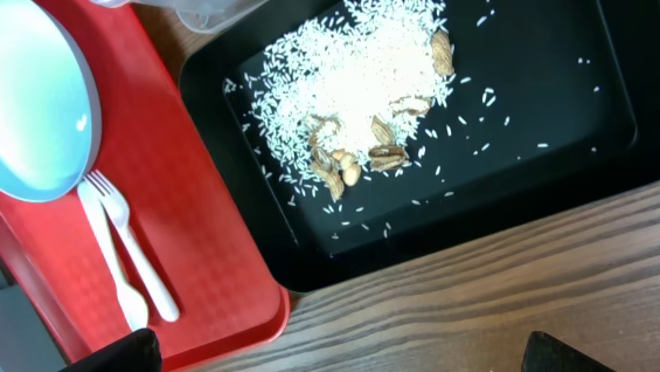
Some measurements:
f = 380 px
Relative to where the gripper currently aims, the black tray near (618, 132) lies seventeen centimetres to the right and two centimetres up.
Relative to where the gripper currently aims, the light blue bowl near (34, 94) lies twenty-eight centimetres to the left and three centimetres up.
